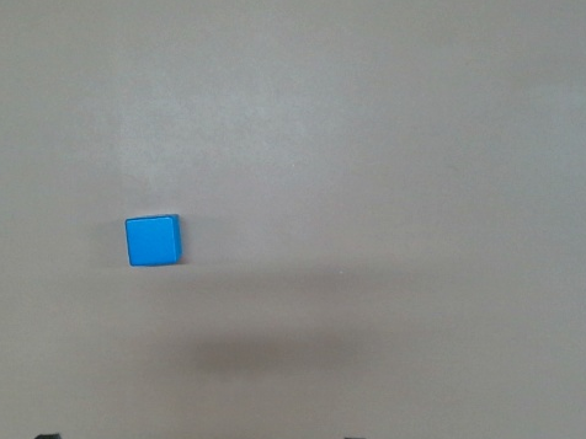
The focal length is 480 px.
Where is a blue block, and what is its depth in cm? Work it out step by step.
Position in the image: (154, 242)
Endpoints: (127, 243), (179, 238)
Size in the image = sqrt((179 - 127)^2 + (243 - 238)^2) = 52 px
True size ≈ 5.5 cm
Distance from the camera = focal length * true size / size in the image = 480 * 5.5 / 52 = 50.8 cm
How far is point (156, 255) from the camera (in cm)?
49.6
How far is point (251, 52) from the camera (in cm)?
50.4
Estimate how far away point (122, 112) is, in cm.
51.7
